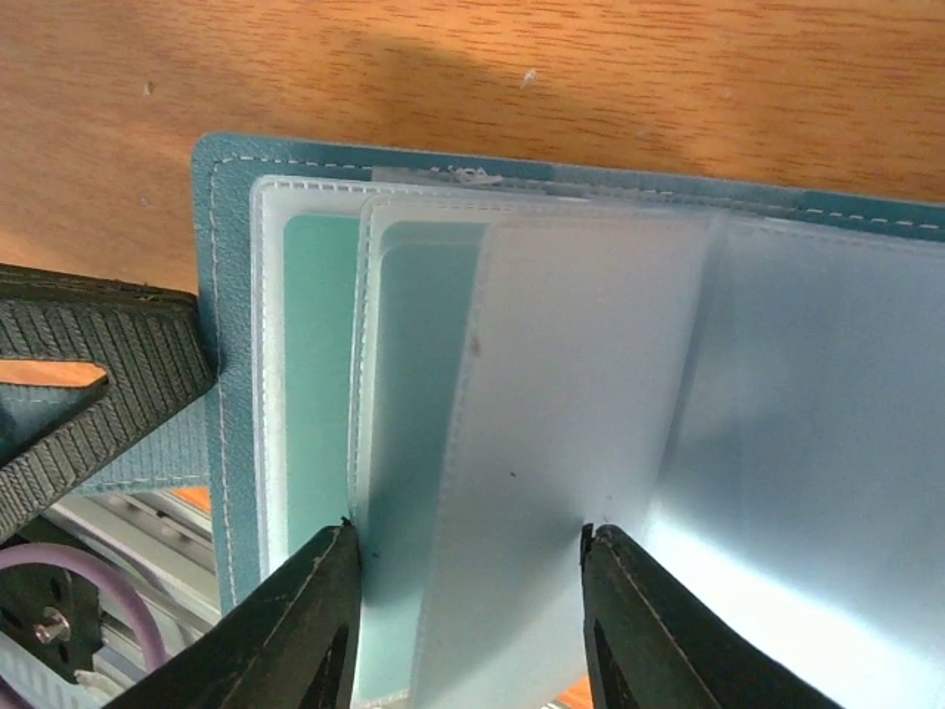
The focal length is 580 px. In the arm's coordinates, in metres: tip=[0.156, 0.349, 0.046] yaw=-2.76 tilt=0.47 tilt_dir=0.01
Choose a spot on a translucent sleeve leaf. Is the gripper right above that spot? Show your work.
Translucent sleeve leaf: pixel (561, 445)
Where the gripper would land: (472, 556)
Gap right in the picture ≈ 0.012 m
Gap up in the picture ≈ 0.020 m
Picture right, in the arm's axes = (cos(yaw), sin(yaw)) = (cos(-2.76), sin(-2.76)) = (-0.928, -0.372)
Picture up, in the arm's axes = (-sin(yaw), cos(yaw)) = (0.372, -0.928)
Move = gap right × picture right + gap up × picture up = 0.012 × (-0.928, -0.372) + 0.020 × (0.372, -0.928) = (-0.004, -0.023) m
New position = tip + move = (0.156, 0.349) + (-0.004, -0.023) = (0.152, 0.326) m
Distance to move = √((-0.004)² + (-0.023)²) = 0.023 m
Lined up (within 0.02 m)? 0.023 ≥ 0.02, so no
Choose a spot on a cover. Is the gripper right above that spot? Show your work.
Cover: pixel (223, 296)
Where the gripper would land: (472, 556)
Gap right in the picture ≈ -0.042 m
Gap up in the picture ≈ 0.041 m
Picture right, in the arm's axes = (cos(yaw), sin(yaw)) = (cos(-2.76), sin(-2.76)) = (-0.928, -0.372)
Picture up, in the arm's axes = (-sin(yaw), cos(yaw)) = (0.372, -0.928)
Move = gap right × picture right + gap up × picture up = -0.042 × (-0.928, -0.372) + 0.041 × (0.372, -0.928) = (0.054, -0.022) m
New position = tip + move = (0.156, 0.349) + (0.054, -0.022) = (0.210, 0.327) m
Distance to move = √(0.054² + (-0.022)²) = 0.058 m
Lined up (within 0.02 m)? 0.058 ≥ 0.02, so no
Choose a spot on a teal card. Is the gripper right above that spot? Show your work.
Teal card: pixel (318, 371)
Where the gripper would land: (472, 556)
Gap right in the picture ≈ -0.026 m
Gap up in the picture ≈ 0.030 m
Picture right, in the arm's axes = (cos(yaw), sin(yaw)) = (cos(-2.76), sin(-2.76)) = (-0.928, -0.372)
Picture up, in the arm's axes = (-sin(yaw), cos(yaw)) = (0.372, -0.928)
Move = gap right × picture right + gap up × picture up = -0.026 × (-0.928, -0.372) + 0.030 × (0.372, -0.928) = (0.035, -0.018) m
New position = tip + move = (0.156, 0.349) + (0.035, -0.018) = (0.191, 0.331) m
Distance to move = √(0.035² + (-0.018)²) = 0.039 m
Lined up (within 0.02 m)? 0.039 ≥ 0.02, so no
